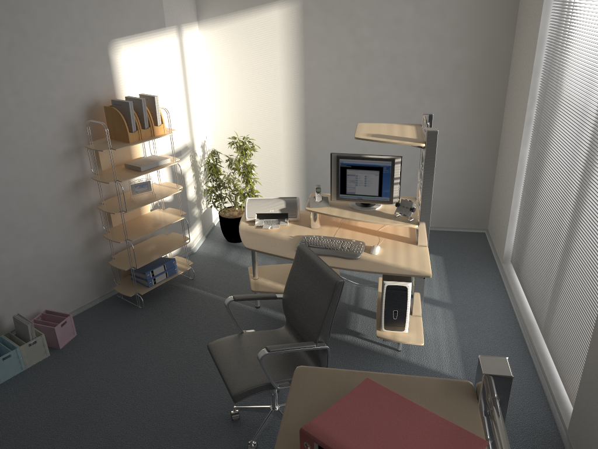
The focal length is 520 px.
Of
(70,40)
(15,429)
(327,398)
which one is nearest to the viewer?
(327,398)

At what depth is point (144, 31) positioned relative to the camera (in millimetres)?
4237

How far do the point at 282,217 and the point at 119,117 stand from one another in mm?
1449

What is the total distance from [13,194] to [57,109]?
0.69 metres

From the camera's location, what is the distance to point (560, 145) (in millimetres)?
3566

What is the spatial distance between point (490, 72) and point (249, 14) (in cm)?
237

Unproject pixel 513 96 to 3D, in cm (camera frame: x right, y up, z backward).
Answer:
(193, 115, -466)

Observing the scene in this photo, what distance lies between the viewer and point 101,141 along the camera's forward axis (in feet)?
13.2

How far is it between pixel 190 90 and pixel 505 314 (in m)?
3.48

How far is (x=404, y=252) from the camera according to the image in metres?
3.60

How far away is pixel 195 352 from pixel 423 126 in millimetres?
2354

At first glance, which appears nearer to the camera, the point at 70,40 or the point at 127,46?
the point at 70,40

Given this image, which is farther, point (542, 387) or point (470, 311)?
point (470, 311)

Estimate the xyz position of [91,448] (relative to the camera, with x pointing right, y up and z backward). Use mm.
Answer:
(-1218, -1310, -3038)

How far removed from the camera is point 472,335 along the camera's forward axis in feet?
12.8

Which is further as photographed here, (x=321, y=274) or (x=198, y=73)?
(x=198, y=73)

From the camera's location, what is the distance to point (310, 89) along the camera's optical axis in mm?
5207

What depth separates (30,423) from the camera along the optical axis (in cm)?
322

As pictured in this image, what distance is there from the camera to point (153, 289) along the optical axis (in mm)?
4629

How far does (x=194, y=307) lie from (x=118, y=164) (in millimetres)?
1334

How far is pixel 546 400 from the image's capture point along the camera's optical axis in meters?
3.29

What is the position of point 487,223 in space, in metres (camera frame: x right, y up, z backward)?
(2.00, 0.01, -5.49)

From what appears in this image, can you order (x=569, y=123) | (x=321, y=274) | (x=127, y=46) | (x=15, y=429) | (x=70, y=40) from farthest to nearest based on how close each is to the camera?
(x=127, y=46) > (x=70, y=40) > (x=569, y=123) > (x=15, y=429) > (x=321, y=274)
